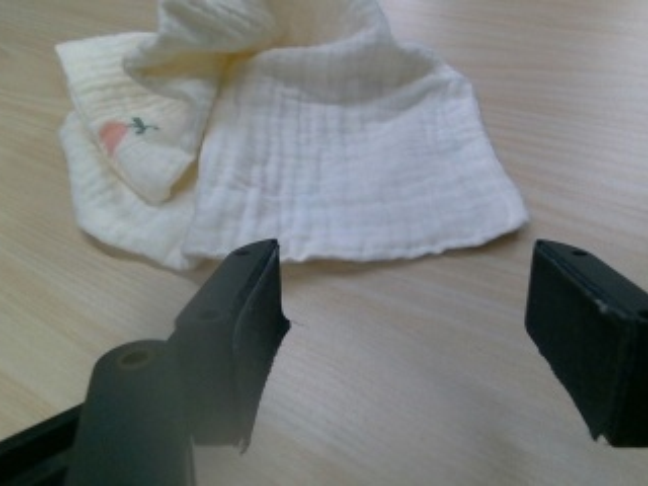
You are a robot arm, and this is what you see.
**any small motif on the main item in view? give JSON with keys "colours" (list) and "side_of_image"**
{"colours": ["pinkish-orange", "green"], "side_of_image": "left"}

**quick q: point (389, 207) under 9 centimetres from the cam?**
no

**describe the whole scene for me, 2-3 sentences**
A creamy white, crinkly cloth is bunched up and partly folded over on a pale wood-grain surface. Two dark gripper jaws stick into view from the lower left and the right, open with nothing between them. Nothing else is lying on the visible part of the surface.

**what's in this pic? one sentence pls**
A crumpled, off-white cloth lies on a light wood-grain surface, with the dark gripper jaws in the foreground.

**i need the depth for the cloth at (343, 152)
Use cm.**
Its depth is about 21.1 centimetres.

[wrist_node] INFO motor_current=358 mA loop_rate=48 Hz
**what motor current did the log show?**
The log showed a motor current of 358 mA.

